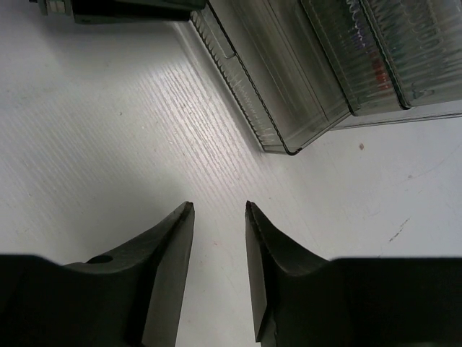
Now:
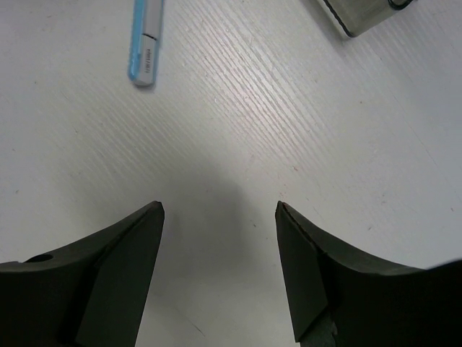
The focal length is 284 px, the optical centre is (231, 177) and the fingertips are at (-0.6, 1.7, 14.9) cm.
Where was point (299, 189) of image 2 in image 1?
[217, 259]
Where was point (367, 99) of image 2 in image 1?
[275, 196]
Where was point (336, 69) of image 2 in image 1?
[254, 172]
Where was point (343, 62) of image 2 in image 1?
[259, 168]
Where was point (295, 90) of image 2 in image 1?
[222, 183]
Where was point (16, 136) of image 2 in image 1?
out of view
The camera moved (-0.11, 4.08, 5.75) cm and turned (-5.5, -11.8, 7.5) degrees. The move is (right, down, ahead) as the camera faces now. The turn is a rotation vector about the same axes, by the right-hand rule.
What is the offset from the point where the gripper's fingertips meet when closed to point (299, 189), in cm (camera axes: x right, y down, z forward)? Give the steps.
Match in image 1: (217, 259)
Lens distortion: small
Corrected for the turn = (217, 259) rotated by (5.5, 11.8, -7.5) degrees = (284, 228)
Disparity in y = 228 - 189 = 39 px
Pixels from centre = 228 - 177 = 51 px
Depth = (focal length * move down - pixels from centre * move ahead) / disparity = (284 * 4.08 - 51 * 5.75) / 39 = (1158.72 - 293.25) / 39 = 865.47 / 39 = 22.2 cm
Right of the camera = (x - centre x) * depth / focal length = (299 - 231) * 22.2 / 284 = 5.3 cm
Down from the camera = (y - centre y) * depth / focal length = (189 - 177) * 22.2 / 284 = 0.9 cm
From the fingertips = (right, down, depth) - fingertips = (5.3, 0.9, 22.2) - (-0.6, 1.7, 14.9) = (5.9, -0.8, 7.3) cm
Would the fingertips close on that exact spot? no
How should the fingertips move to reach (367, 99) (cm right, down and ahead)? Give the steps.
Match in image 1: (275, 196)
Lens distortion: small
Corrected for the turn = (275, 196) rotated by (5.5, 11.8, -7.5) degrees = (338, 159)
Disparity in y = 159 - 99 = 60 px
Pixels from centre = 159 - 177 = -18 px
Depth = (focal length * move down - pixels from centre * move ahead) / disparity = (284 * 4.08 - (-18) * 5.75) / 60 = (1158.72 - (-103.5)) / 60 = 1262.22 / 60 = 21.0 cm
Right of the camera: about 10.2 cm
Down from the camera: about -5.9 cm
From the fingertips = (right, down, depth) - fingertips = (10.2, -5.9, 21.0) - (-0.6, 1.7, 14.9) = (10.8, -7.6, 6.1) cm
Would the fingertips close on that exact spot? no
